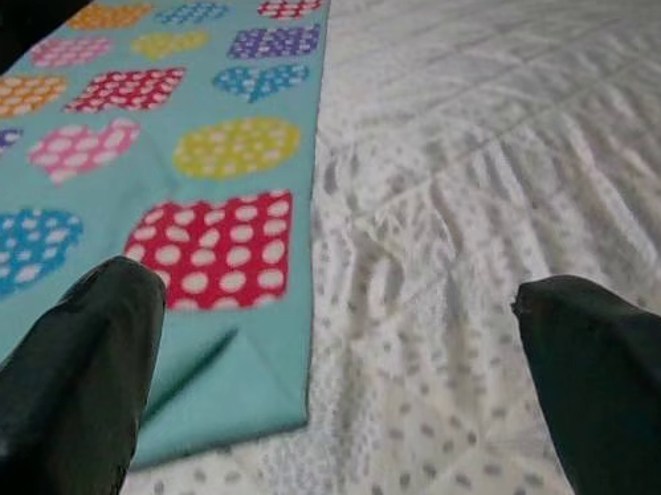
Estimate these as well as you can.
depth check: pixel (60, 113) beyond pixel (274, 143)? Return JSON.
Answer: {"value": true}
Work out how far pixel (518, 37) is from the camera's viewpoint. In centimeters, please. Return JSON.
Answer: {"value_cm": 77.9}
Which of the two, pixel (486, 344) or pixel (252, 91), is further from the camera? Return JSON.
Answer: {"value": "pixel (252, 91)"}
Guess how far pixel (448, 293) is from the lens. In centimeters, please. Return JSON.
Answer: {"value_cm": 37.8}
How far does pixel (632, 125) lie from the point of view of this shot (centimeters)? Return JSON.
Answer: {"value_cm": 55.1}
